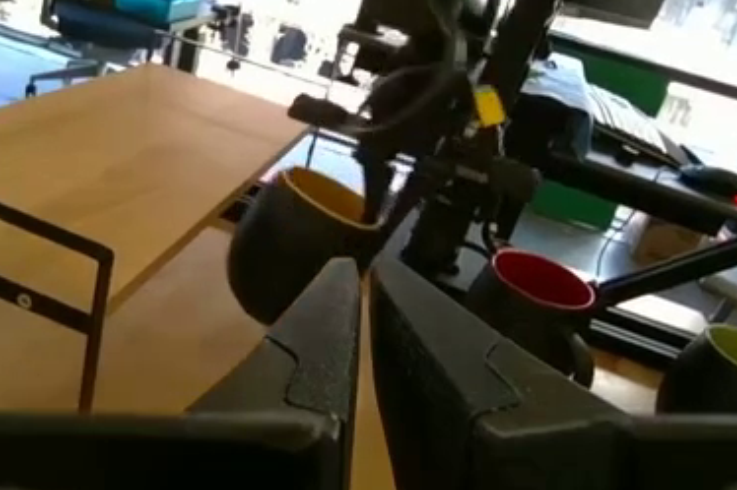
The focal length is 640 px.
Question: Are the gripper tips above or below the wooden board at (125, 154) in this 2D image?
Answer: Below.

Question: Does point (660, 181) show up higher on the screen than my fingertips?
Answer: Yes.

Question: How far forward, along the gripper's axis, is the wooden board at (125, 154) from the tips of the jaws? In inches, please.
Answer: 13.4 in.

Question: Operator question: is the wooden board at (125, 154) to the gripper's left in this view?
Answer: Yes.

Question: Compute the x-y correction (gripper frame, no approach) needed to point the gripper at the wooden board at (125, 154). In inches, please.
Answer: Left by 5.4 in / down by 3.6 in.

